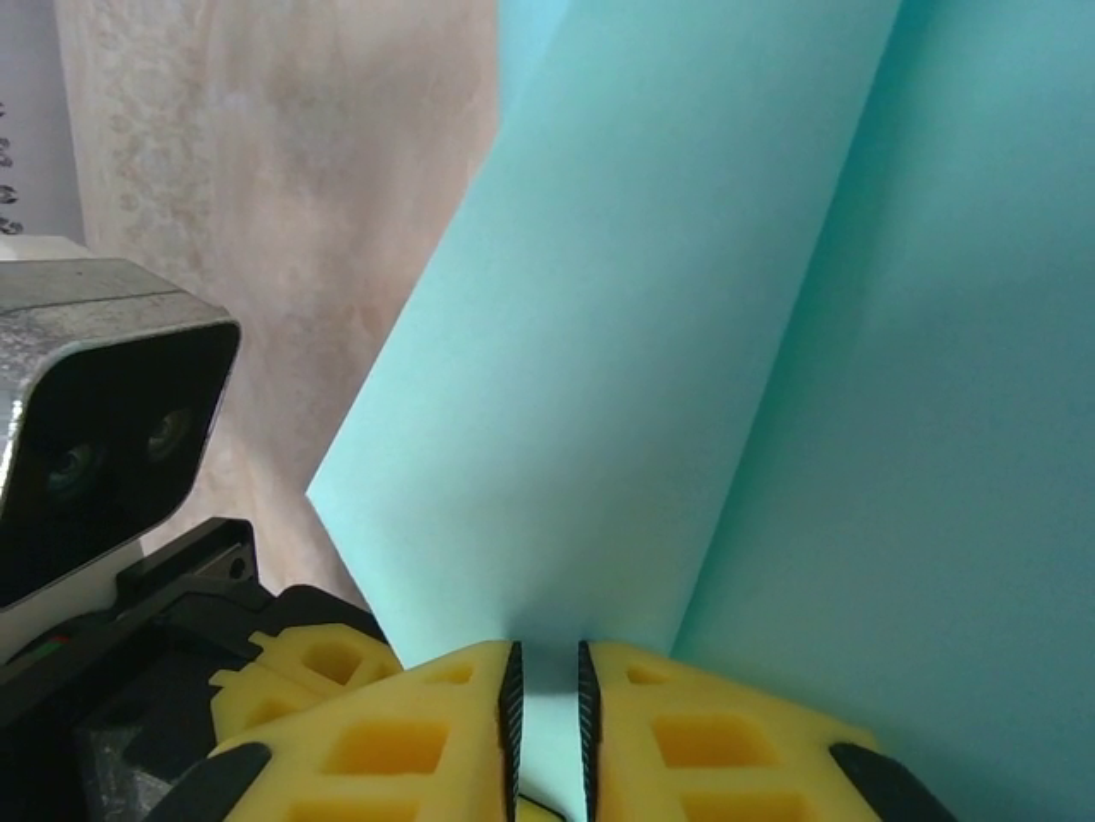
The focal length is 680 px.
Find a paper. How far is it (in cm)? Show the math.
Pixel: (522, 480)
Edge pixels: (434, 254), (752, 418)
Apparent size = √((752 − 434)² + (418 − 254)²) = 358 px
Actual size ≈ 5.1 cm
Depth = focal length × actual size ÷ apparent size = 680 × 5.1 ÷ 358 = 9.7 cm
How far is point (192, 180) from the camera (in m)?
0.25
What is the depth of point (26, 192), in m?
0.50
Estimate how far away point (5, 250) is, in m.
0.10
